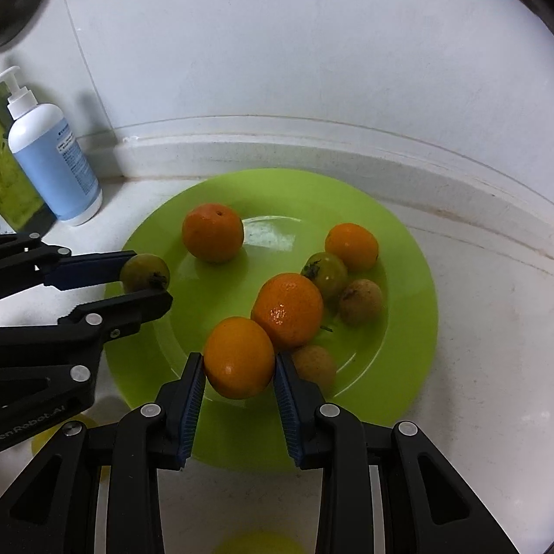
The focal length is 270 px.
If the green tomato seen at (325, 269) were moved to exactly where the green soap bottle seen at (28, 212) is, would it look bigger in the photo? no
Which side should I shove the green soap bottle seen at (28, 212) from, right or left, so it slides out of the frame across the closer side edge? right
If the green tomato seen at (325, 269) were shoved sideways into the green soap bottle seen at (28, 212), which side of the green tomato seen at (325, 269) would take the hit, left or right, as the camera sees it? left
